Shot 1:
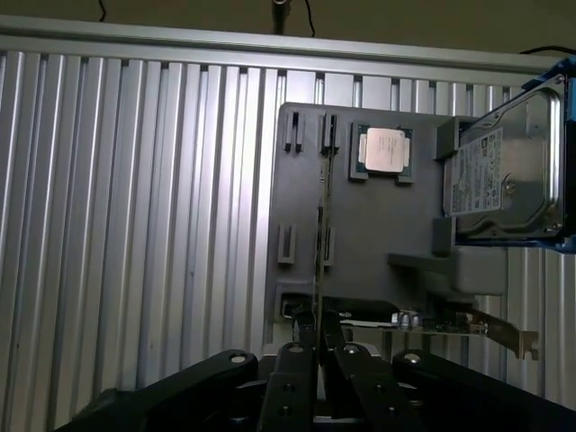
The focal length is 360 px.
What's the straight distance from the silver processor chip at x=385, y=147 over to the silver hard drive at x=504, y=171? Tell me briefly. About 0.111 metres, straight-line.
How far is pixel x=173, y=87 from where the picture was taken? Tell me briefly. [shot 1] Around 0.355 metres.
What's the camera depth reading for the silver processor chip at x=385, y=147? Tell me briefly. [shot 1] Depth: 0.334 metres.
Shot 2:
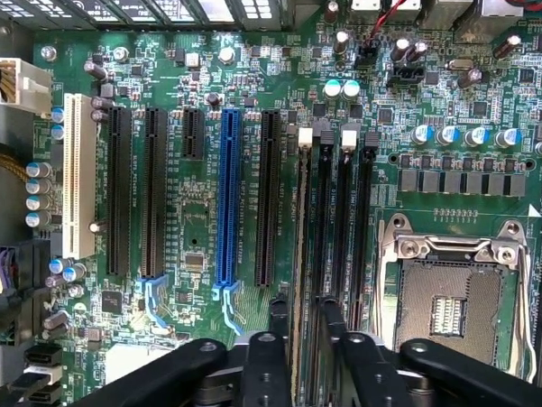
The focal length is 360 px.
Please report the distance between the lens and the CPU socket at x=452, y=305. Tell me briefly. Estimated at 0.179 metres.
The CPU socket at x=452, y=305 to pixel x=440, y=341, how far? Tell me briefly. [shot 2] Straight line: 0.020 metres.
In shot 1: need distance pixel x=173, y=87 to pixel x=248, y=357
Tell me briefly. approx 0.323 metres
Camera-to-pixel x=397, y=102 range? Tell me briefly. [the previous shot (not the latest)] The depth is 0.366 metres.
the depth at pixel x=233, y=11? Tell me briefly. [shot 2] 0.166 metres.
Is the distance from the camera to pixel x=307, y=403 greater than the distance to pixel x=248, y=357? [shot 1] No
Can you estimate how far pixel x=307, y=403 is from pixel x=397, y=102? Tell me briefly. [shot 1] I'd say 0.348 metres.
